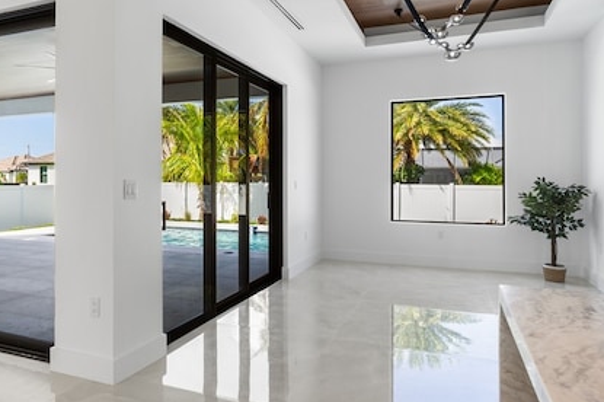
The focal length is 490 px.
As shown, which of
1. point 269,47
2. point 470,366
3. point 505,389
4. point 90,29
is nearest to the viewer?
point 505,389

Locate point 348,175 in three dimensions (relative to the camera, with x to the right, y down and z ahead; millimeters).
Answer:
(679, -396, 7572)

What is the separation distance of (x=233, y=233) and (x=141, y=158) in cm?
188

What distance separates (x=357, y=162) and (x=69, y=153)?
5114mm

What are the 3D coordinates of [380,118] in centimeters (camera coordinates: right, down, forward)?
(114, -123, 740)

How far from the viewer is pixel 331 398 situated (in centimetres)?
284

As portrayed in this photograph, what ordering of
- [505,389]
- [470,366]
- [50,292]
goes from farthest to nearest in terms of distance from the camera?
1. [50,292]
2. [470,366]
3. [505,389]

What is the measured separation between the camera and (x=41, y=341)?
10.7 ft

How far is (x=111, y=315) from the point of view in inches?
113

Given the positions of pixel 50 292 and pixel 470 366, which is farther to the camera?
pixel 50 292

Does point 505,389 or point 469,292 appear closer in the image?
point 505,389

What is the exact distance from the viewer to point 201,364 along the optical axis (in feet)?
10.7

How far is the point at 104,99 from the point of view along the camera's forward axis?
2.87 metres

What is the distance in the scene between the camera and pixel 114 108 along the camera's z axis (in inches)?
112

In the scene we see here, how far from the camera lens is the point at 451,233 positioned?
7196mm

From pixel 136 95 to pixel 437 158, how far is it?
18.4 feet

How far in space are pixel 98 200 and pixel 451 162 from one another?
595 centimetres

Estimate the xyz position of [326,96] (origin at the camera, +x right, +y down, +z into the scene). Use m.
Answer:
(0.36, -1.62, 7.62)

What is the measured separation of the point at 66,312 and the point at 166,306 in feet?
3.13

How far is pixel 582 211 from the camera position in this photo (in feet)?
21.8

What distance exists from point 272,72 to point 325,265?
9.58 feet

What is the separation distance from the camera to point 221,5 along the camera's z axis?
4.27 m

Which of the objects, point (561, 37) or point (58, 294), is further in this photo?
point (561, 37)
